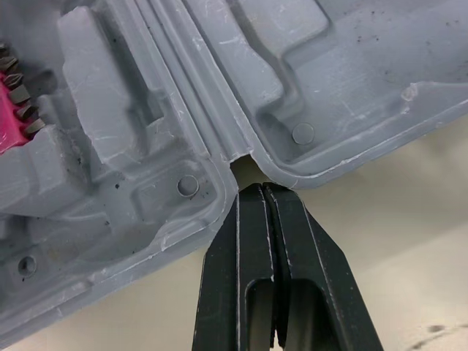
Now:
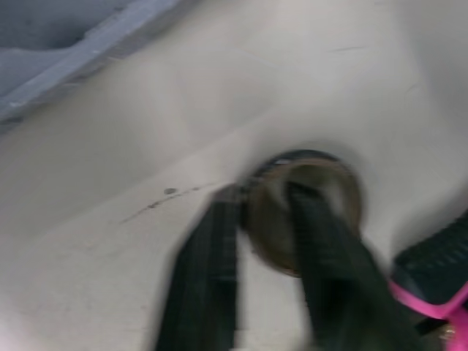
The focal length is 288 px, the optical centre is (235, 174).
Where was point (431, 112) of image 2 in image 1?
out of view
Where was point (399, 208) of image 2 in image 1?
out of view
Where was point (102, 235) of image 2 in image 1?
out of view
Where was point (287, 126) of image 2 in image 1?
out of view
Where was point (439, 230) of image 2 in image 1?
out of view
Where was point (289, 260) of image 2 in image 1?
on the gripper
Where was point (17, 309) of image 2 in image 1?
out of view
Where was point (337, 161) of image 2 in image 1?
out of view
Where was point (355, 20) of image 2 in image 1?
out of view
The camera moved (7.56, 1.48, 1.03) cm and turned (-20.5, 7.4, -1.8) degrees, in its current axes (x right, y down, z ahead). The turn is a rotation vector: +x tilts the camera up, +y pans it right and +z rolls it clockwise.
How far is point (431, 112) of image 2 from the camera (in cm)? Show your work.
Match in image 1: out of view, so can't triangulate
Depth by eye ≈ 9.7 cm
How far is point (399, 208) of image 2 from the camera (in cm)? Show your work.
Match in image 1: out of view, so can't triangulate
Depth by eye ≈ 10.2 cm
